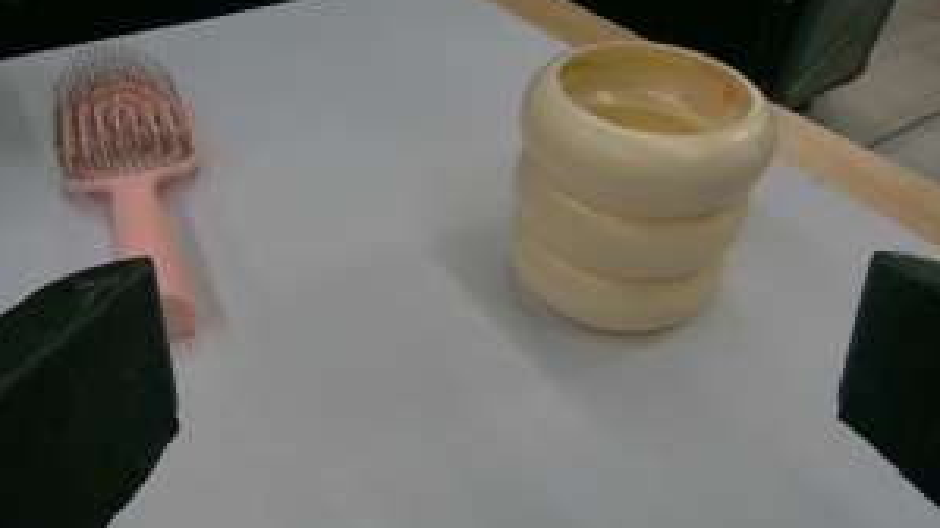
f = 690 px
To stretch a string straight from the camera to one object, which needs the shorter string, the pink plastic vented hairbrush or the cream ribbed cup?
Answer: The cream ribbed cup.
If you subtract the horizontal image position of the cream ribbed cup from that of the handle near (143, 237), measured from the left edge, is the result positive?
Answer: No.
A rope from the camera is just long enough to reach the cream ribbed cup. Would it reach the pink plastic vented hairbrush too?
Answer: No.
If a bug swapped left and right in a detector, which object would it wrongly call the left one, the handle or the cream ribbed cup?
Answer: The cream ribbed cup.
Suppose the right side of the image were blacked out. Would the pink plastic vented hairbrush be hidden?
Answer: No.
